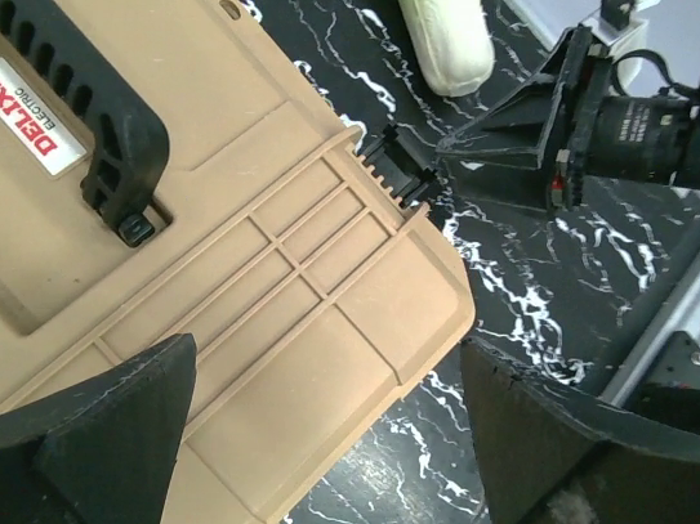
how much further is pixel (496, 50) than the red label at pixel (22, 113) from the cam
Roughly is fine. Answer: approximately 346 millimeters
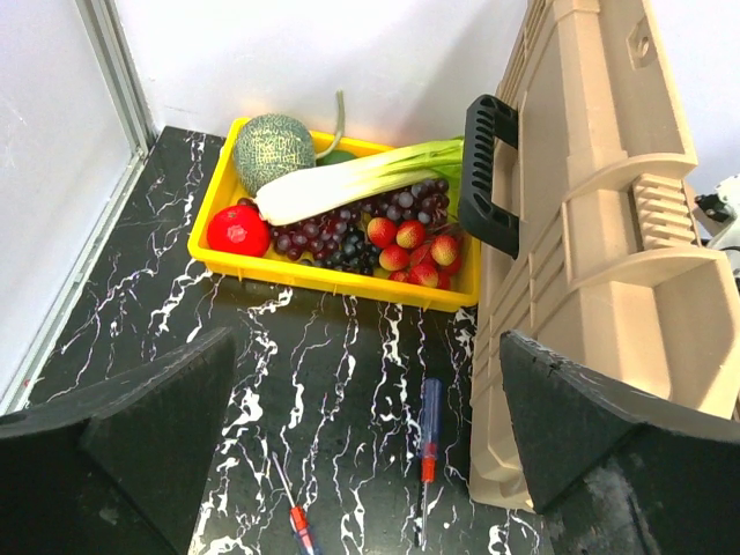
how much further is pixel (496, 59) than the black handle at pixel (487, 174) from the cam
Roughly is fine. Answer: approximately 226 millimeters
